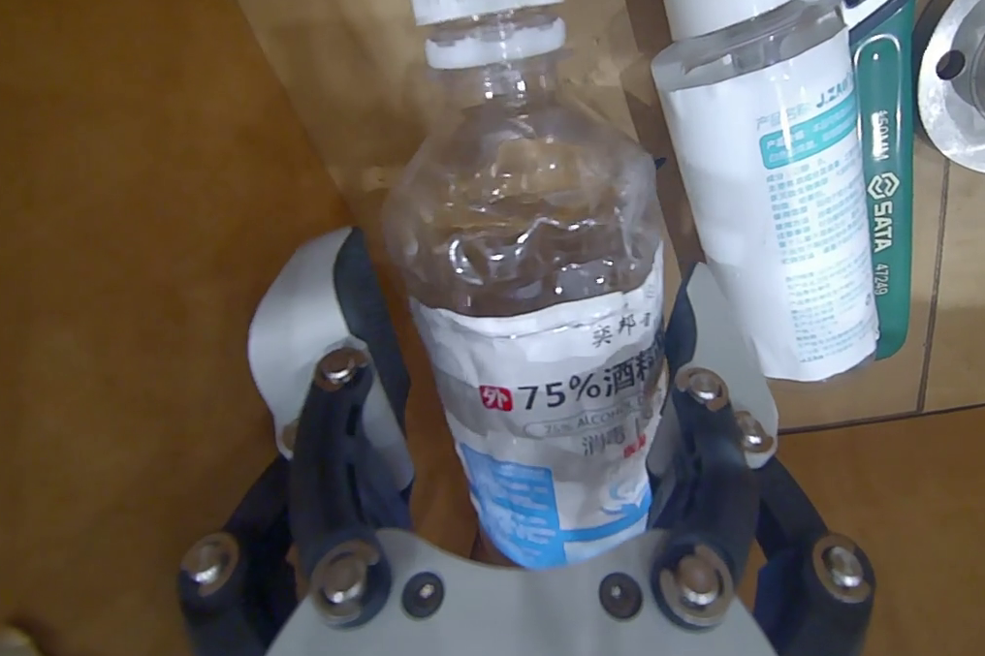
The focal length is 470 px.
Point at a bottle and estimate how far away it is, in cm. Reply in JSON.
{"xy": [524, 211], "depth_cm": 9.5}
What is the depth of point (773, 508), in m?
0.076
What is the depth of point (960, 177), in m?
0.152
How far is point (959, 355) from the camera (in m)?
0.183
